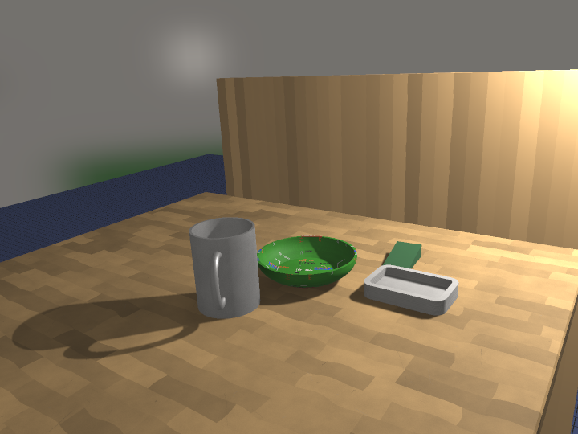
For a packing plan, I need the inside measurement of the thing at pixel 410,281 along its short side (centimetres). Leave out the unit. 5.9
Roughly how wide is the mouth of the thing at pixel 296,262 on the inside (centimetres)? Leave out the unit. 14.1
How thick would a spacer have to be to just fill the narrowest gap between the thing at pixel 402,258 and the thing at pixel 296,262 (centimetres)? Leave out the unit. 4.3
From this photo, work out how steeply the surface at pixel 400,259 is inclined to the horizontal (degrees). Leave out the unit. 13
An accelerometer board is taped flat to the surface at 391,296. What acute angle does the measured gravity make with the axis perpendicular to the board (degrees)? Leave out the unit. 90
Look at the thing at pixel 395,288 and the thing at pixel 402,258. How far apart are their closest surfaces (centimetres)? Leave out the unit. 0.9
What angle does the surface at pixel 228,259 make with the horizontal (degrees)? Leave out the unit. 90
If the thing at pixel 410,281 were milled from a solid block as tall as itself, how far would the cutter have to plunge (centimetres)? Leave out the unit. 1.2
